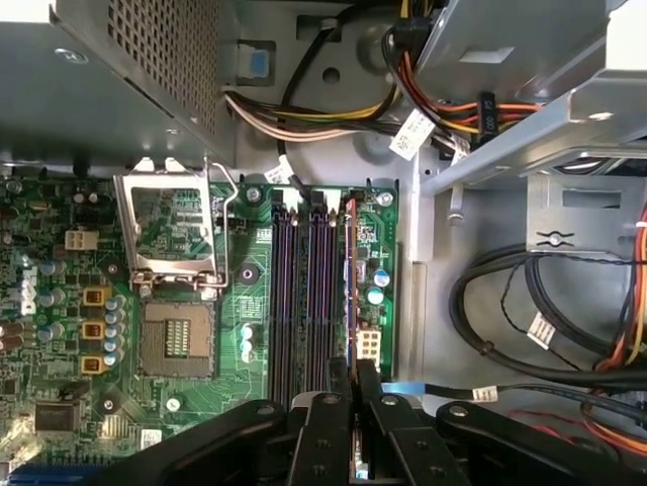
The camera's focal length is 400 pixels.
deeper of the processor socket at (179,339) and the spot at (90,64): the processor socket at (179,339)
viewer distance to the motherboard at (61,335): 0.220 m
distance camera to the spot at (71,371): 0.220 m
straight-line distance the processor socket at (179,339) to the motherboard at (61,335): 0.067 m
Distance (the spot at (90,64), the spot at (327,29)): 0.164 m
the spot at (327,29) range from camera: 0.225 m
